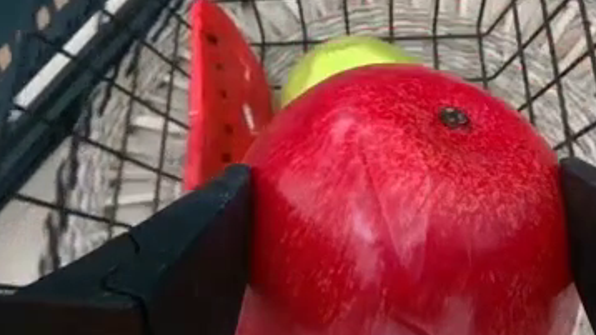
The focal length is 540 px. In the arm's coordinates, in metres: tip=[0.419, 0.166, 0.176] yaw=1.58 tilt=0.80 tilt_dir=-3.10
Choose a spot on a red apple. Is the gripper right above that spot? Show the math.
Red apple: pixel (405, 225)
Spot straight below the gripper: (399, 188)
Offset right in the image ≈ 0.000 m
Offset up in the image ≈ -0.011 m
Image right, in the arm's axes = (cos(yaw), sin(yaw)) = (cos(1.58), sin(1.58)) = (-0.009, 1.000)
Image up, in the arm's axes = (-sin(yaw), cos(yaw)) = (-1.000, -0.009)
Move = offset right × image right + offset up × image up = 0.000 × (-0.009, 1.000) + (-0.011) × (-1.000, -0.009) = (0.011, 0.000) m
New position = tip + move = (0.419, 0.166) + (0.011, 0.000) = (0.430, 0.166) m
Distance to move = √(0.011² + 0.000²) = 0.011 m
Lined up (within 0.02 m)? 0.011 < 0.02, so yes
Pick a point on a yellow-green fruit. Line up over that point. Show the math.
Yellow-green fruit: pixel (343, 55)
Spot straight below the gripper: (399, 188)
Offset right in the image ≈ -0.017 m
Offset up in the image ≈ 0.090 m
Image right, in the arm's axes = (cos(yaw), sin(yaw)) = (cos(1.58), sin(1.58)) = (-0.009, 1.000)
Image up, in the arm's axes = (-sin(yaw), cos(yaw)) = (-1.000, -0.009)
Move = offset right × image right + offset up × image up = -0.017 × (-0.009, 1.000) + 0.090 × (-1.000, -0.009) = (-0.090, -0.018) m
New position = tip + move = (0.419, 0.166) + (-0.090, -0.018) = (0.329, 0.148) m
Distance to move = √((-0.090)² + (-0.018)²) = 0.092 m
Lined up already (within 0.02 m)? 0.092 ≥ 0.02, so no
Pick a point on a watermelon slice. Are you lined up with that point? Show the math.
Watermelon slice: pixel (220, 99)
Spot straight below the gripper: (399, 188)
Offset right in the image ≈ -0.074 m
Offset up in the image ≈ 0.076 m
Image right, in the arm's axes = (cos(yaw), sin(yaw)) = (cos(1.58), sin(1.58)) = (-0.009, 1.000)
Image up, in the arm's axes = (-sin(yaw), cos(yaw)) = (-1.000, -0.009)
Move = offset right × image right + offset up × image up = -0.074 × (-0.009, 1.000) + 0.076 × (-1.000, -0.009) = (-0.075, -0.075) m
New position = tip + move = (0.419, 0.166) + (-0.075, -0.075) = (0.344, 0.091) m
Distance to move = √((-0.075)² + (-0.075)²) = 0.106 m
Lined up (within 0.02 m)? 0.106 ≥ 0.02, so no
